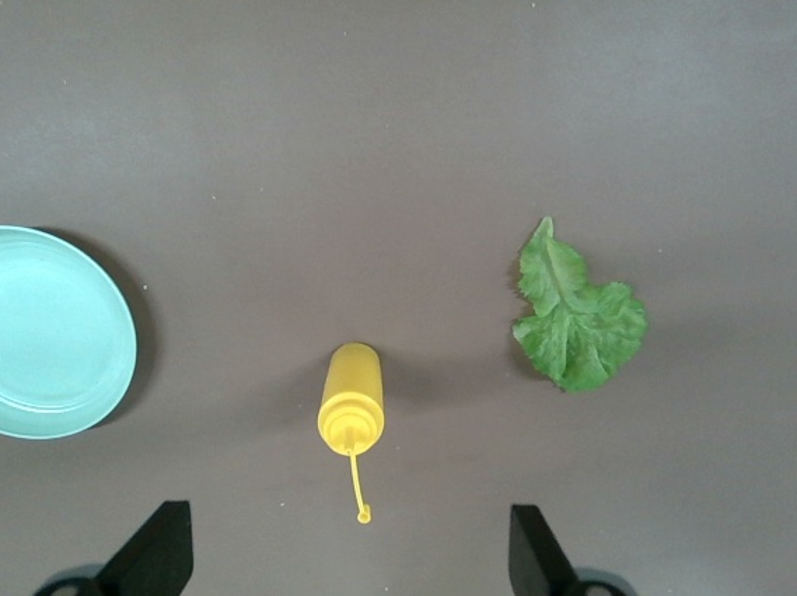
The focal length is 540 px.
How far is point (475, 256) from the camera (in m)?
0.502
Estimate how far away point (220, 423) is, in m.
0.535
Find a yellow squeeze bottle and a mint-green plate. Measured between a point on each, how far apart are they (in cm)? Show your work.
Yellow squeeze bottle: at (352, 412), depth ~ 37.7 cm
Mint-green plate: at (38, 332), depth ~ 49.9 cm
Offset in the image plane ~ 30.5 cm
Depth offset = 49.9 - 37.7 = 12.2 cm
Total distance = sqrt(offset in the image plane**2 + depth offset**2) = sqrt(30.5**2 + 12.2**2) = 32.8 cm
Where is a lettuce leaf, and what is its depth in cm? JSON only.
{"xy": [586, 330], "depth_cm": 51.3}
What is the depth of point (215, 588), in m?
0.584
